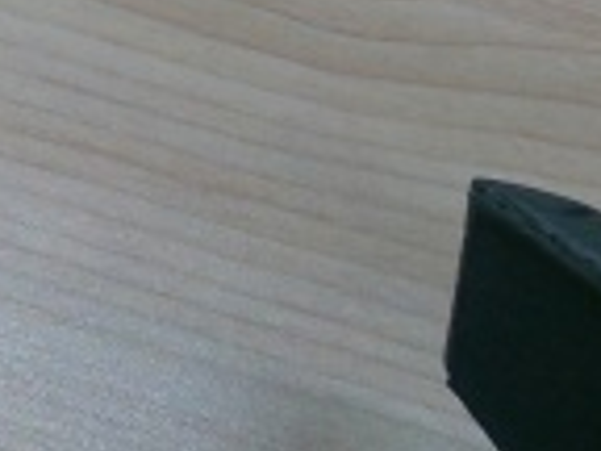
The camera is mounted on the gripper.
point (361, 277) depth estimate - 149 millimeters
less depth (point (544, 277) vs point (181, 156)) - point (544, 277)
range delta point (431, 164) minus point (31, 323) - 27 millimeters
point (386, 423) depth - 140 millimeters
